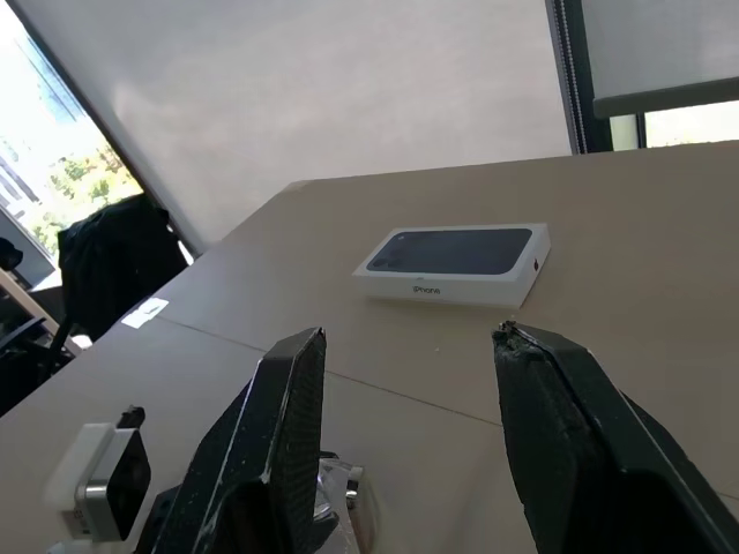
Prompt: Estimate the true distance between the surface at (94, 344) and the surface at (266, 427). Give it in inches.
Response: 29.7

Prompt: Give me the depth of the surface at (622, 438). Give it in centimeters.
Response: 6.1

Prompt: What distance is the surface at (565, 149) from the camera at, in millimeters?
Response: 779

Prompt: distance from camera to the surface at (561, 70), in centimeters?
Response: 68.9

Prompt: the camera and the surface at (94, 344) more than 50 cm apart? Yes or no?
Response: Yes.

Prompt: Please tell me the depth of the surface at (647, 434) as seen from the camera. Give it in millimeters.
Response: 62

